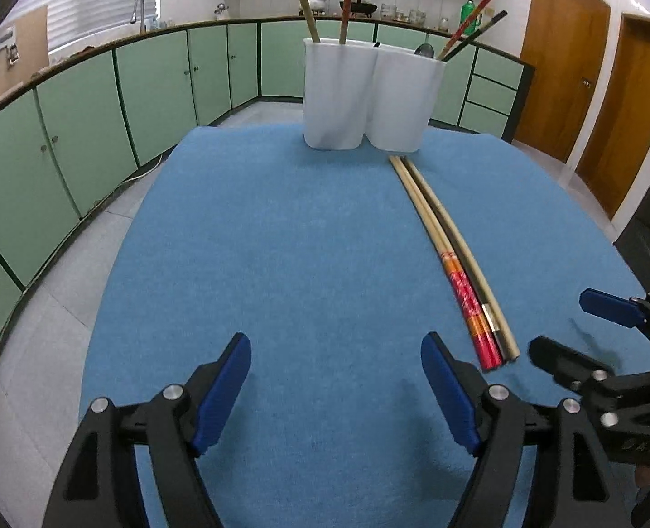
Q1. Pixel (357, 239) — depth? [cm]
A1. Its depth is about 19.9 cm.

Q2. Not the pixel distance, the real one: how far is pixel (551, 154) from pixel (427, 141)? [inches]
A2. roughly 115.6 in

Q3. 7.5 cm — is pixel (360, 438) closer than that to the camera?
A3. No

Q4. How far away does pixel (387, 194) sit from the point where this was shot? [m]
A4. Roughly 0.241 m from the viewpoint.

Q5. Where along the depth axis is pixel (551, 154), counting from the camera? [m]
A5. Its depth is about 2.023 m.

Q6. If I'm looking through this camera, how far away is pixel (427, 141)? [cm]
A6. I'd estimate 34.1 cm.

